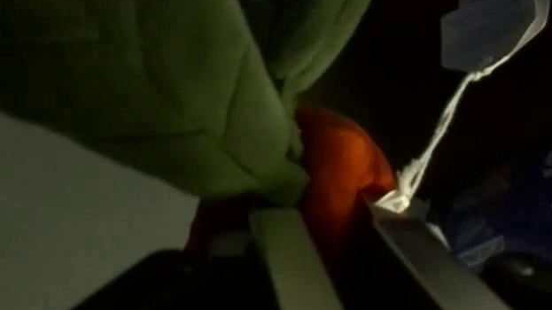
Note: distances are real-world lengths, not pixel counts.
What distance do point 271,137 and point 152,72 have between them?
0.093ft

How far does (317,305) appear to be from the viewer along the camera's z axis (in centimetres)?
10.3

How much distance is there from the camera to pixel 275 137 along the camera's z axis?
13.1 cm

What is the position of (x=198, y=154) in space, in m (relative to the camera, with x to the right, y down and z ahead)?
(-0.015, 0.000, 0.123)

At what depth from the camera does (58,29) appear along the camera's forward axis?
0.110 metres

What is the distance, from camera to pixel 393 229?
0.458ft

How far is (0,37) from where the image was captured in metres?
0.110

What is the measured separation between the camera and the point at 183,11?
112 mm

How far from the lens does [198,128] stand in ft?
0.398

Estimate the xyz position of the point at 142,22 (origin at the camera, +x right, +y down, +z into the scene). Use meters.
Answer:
(-0.023, -0.023, 0.111)

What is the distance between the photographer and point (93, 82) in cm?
11.4

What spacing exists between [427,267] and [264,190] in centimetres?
3.4

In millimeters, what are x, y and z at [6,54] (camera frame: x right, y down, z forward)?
(-49, -18, 112)

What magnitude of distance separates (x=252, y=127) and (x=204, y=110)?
0.011 meters

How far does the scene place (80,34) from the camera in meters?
0.110
